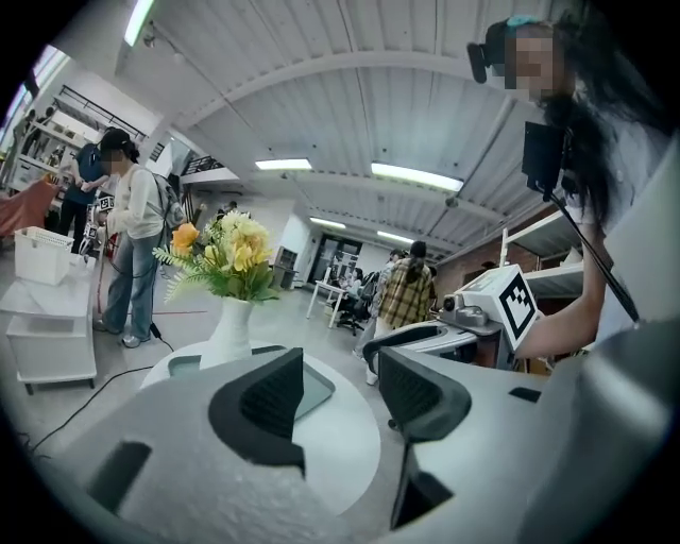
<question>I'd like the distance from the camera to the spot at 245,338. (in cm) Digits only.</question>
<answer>24.8</answer>
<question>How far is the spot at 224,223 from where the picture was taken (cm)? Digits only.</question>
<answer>19.9</answer>
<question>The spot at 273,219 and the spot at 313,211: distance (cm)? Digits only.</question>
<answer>132.2</answer>
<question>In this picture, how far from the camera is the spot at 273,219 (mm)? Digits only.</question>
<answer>4674</answer>
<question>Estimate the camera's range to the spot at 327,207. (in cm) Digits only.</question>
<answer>477.4</answer>
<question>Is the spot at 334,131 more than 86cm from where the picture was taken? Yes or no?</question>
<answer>yes</answer>
